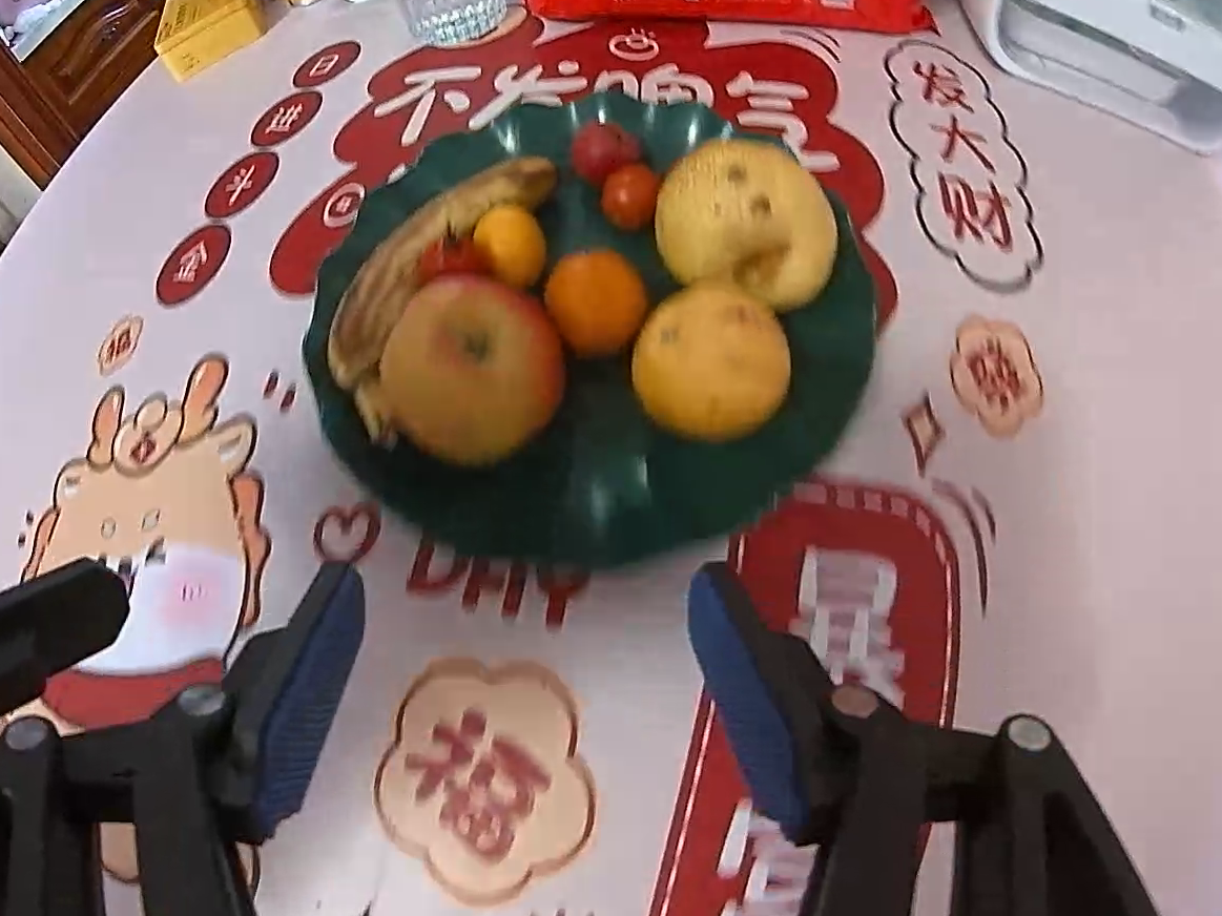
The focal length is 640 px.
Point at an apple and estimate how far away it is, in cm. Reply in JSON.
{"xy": [473, 357], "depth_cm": 21.0}
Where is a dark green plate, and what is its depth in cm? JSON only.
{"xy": [602, 490], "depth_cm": 23.1}
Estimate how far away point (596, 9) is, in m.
0.374
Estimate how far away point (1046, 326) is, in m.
0.227
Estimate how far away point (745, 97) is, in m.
0.327
